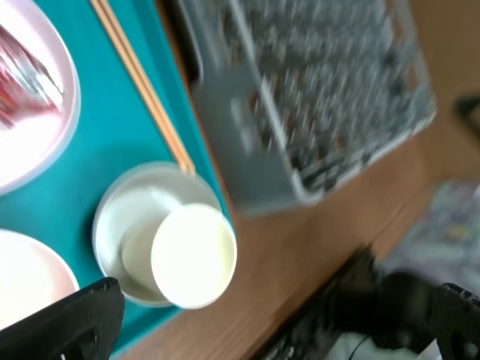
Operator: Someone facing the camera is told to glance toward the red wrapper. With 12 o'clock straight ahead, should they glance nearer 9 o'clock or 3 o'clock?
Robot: 3 o'clock
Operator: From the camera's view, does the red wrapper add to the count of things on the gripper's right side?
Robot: no
